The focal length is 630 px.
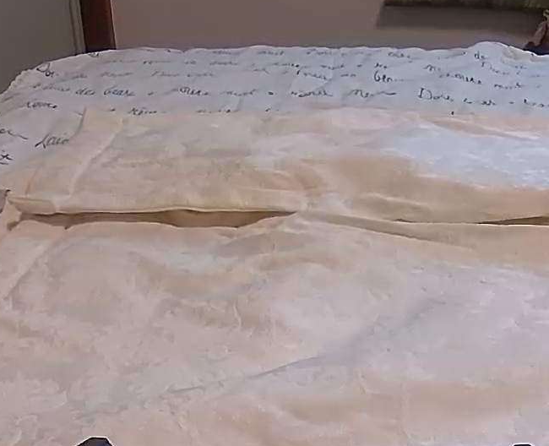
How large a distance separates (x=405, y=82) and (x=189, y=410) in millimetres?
491

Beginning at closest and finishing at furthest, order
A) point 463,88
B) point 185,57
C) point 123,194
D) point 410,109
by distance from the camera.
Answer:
point 123,194 → point 410,109 → point 463,88 → point 185,57

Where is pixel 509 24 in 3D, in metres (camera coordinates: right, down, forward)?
(0.571, -0.506, 1.436)

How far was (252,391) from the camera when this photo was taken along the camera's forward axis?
0.695ft

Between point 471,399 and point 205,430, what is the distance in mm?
96

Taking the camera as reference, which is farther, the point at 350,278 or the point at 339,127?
the point at 339,127

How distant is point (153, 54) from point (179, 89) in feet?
0.632

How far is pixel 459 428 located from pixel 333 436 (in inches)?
1.78

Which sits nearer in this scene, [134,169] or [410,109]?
[134,169]

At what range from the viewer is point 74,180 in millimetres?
387

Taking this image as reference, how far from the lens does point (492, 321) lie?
0.258 metres

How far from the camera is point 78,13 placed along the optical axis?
1563 millimetres

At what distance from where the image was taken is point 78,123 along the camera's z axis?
0.552m

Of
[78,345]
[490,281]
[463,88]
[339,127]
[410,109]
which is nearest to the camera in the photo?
[78,345]

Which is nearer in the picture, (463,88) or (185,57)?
(463,88)

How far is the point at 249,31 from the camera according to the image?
5.235ft

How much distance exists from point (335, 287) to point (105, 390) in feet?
0.375

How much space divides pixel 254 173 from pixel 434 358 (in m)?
0.167

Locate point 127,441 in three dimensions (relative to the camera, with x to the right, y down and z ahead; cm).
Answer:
(-4.8, 6.8, 18.9)

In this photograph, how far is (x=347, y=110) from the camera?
51.5 centimetres

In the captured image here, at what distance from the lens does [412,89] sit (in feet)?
1.945

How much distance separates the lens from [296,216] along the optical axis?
13.12 inches

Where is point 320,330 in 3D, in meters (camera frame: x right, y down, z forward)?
(0.019, 0.045, 0.260)
